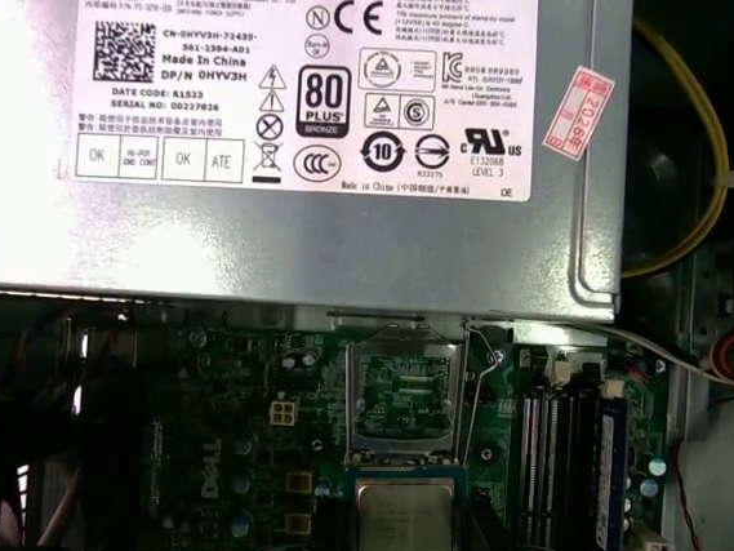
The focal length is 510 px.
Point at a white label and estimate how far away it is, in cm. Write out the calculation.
Location: (397, 97)
Edges: (75, 84), (533, 101)
Span in the image = sqrt((533 - 75)^2 + (101 - 84)^2) = 458 px
Physical span ≈ 7.7 cm
Distance = focal length * physical span / span in the image = 510 * 7.7 / 458 = 8.6 cm
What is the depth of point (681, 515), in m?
0.233
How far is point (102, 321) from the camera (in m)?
0.196
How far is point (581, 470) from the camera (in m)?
0.216
